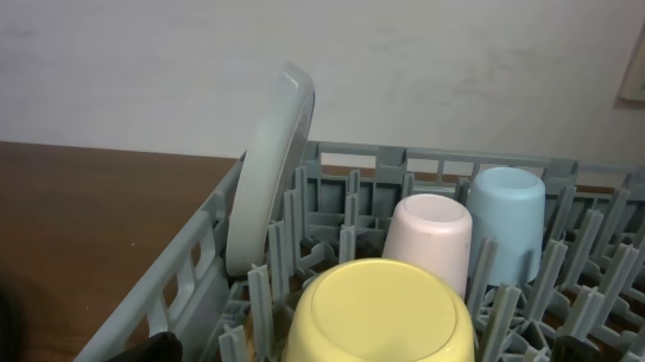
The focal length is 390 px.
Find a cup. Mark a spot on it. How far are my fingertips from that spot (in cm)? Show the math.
Where the fingertips would meet: pixel (362, 353), depth ≈ 9.5 cm
Cup: pixel (431, 223), depth ≈ 26.9 cm
Forward = object depth - fingertip depth = 26.9 - 9.5 = 17.4 cm
Right of the fingertips ≈ 4.8 cm
Down from the fingertips ≈ -2.7 cm
Straight-line distance = sqrt(forward^2 + right^2 + down^2) = sqrt(17.4^2 + 4.8^2 + (-2.7)^2) = 18.3 cm
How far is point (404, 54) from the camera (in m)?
0.545
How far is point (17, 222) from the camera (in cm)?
43.8
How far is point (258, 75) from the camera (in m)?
0.570
